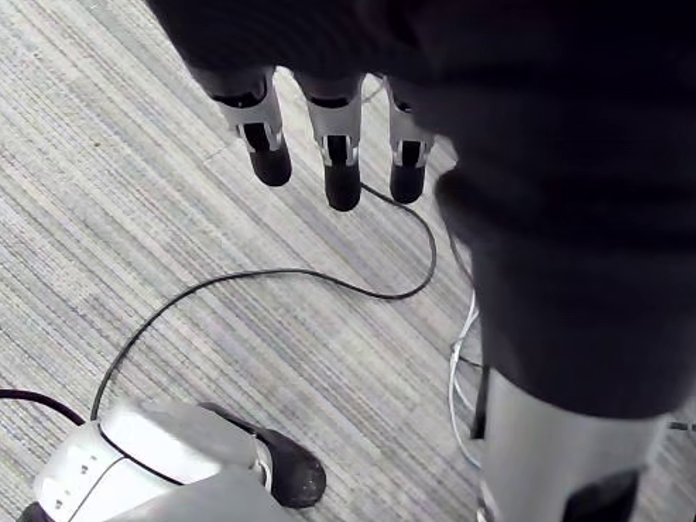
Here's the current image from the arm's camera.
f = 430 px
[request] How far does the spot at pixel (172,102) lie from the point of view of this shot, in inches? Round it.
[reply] 24 inches
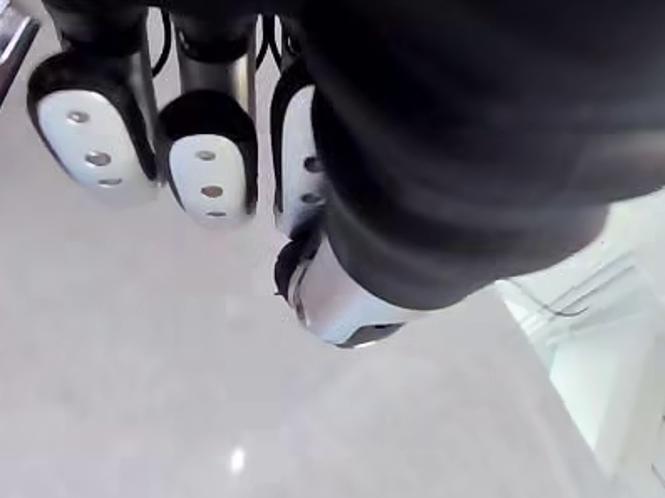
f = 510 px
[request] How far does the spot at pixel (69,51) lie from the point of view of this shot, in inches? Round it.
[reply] 4 inches
